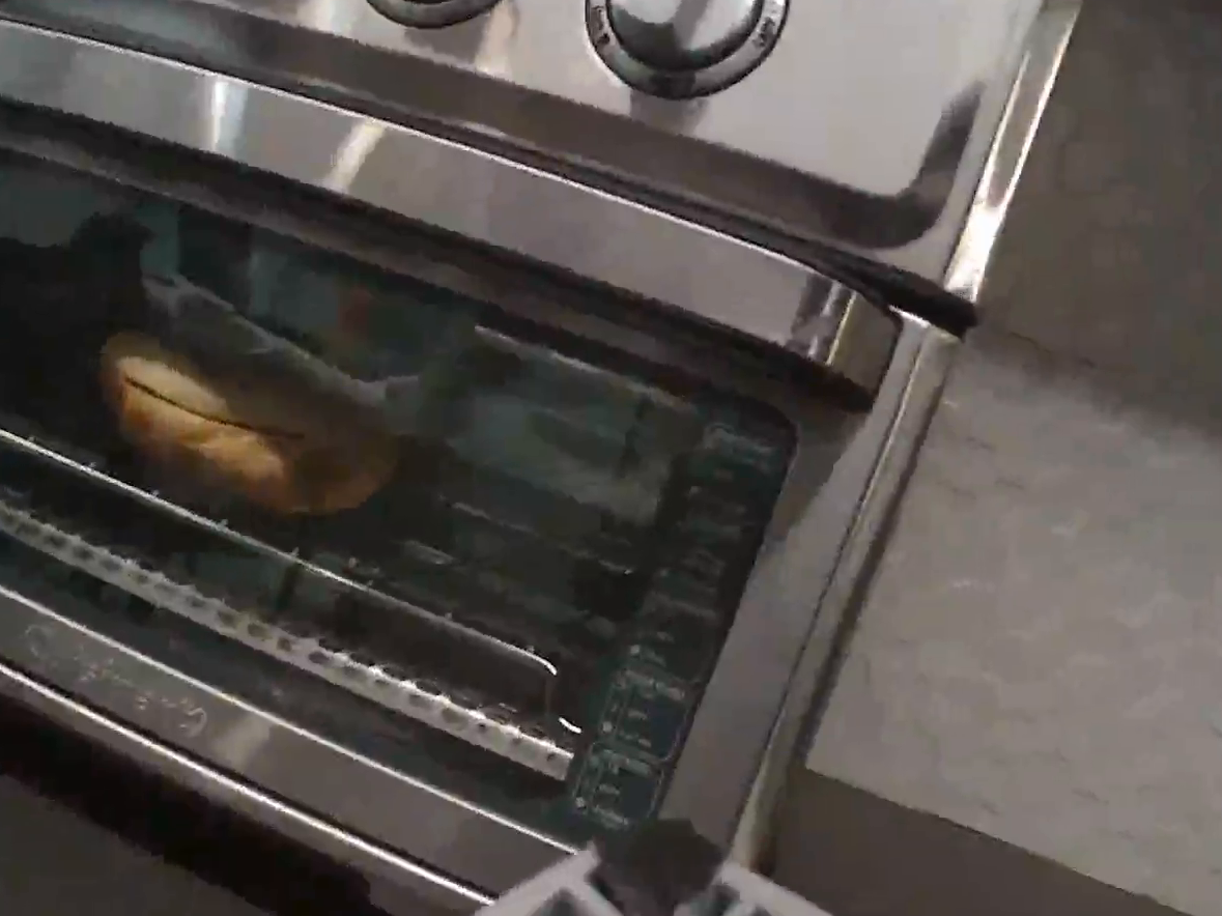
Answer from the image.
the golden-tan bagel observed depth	0.291 m
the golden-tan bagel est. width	0.036 m
